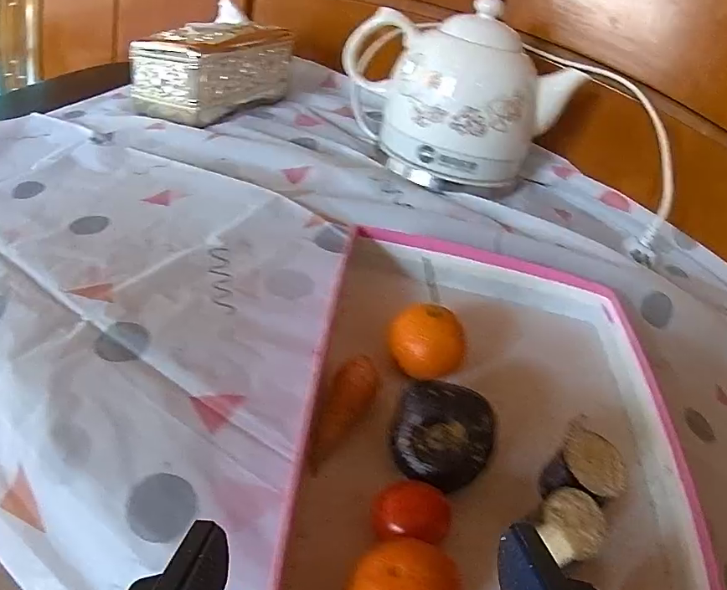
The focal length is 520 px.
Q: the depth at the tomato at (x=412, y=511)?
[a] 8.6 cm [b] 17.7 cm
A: b
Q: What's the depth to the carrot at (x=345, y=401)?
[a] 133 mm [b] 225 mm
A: b
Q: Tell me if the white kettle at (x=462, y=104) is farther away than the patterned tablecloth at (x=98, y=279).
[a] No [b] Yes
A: b
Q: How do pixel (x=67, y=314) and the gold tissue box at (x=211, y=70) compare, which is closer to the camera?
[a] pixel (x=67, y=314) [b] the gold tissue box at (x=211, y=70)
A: a
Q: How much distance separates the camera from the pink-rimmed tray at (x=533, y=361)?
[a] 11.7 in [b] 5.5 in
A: a
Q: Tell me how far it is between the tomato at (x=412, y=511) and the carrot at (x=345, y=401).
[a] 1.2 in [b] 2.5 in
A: b
